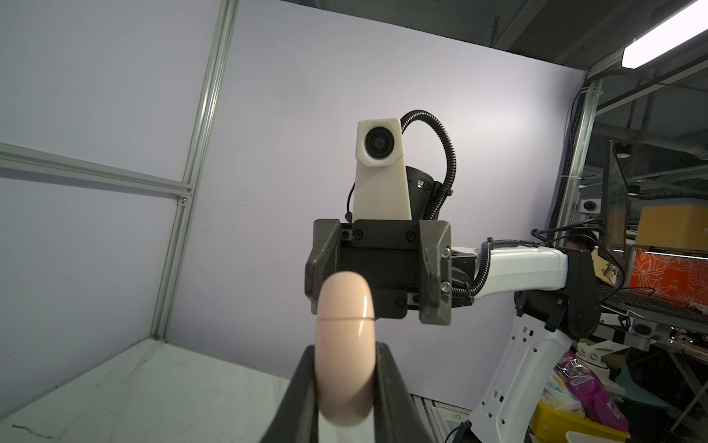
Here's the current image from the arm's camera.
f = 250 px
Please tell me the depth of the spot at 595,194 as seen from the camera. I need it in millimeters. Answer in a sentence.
The spot at 595,194 sits 645 mm from the camera.

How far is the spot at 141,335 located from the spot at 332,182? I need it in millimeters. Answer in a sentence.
The segment joining the spot at 141,335 and the spot at 332,182 has a length of 644 mm.

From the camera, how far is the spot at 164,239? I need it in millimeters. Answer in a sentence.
The spot at 164,239 sits 679 mm from the camera.

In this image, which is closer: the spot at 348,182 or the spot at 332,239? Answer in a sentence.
Depth-wise, of the spot at 348,182 and the spot at 332,239, the nearer is the spot at 332,239.

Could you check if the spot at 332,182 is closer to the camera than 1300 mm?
yes

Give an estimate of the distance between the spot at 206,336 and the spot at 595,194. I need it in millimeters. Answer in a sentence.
Taking depth into account, the spot at 206,336 and the spot at 595,194 are 1122 mm apart.

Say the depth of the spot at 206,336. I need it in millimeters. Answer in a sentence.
From the viewpoint of this photo, the spot at 206,336 is 725 mm away.

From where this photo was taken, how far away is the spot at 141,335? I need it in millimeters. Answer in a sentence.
In this image, the depth of the spot at 141,335 is roughly 670 mm.

